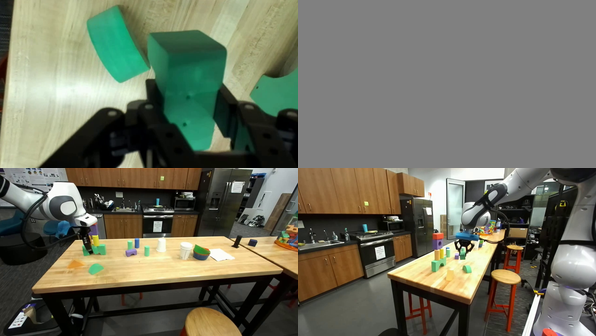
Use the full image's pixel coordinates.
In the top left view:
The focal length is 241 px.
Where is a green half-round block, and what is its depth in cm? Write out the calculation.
Pixel: (118, 44)
Edges: (99, 13), (133, 77)
Apparent size = √((133 - 99)² + (77 - 13)²) = 72 px
Physical size ≈ 7.4 cm
Distance from the camera = focal length × physical size / apparent size = 241 × 7.4 / 72 = 24.8 cm
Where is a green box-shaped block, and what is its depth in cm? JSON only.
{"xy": [194, 65], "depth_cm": 13.6}
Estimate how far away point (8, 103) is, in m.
0.290
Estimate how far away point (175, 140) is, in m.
0.092
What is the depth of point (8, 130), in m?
0.307
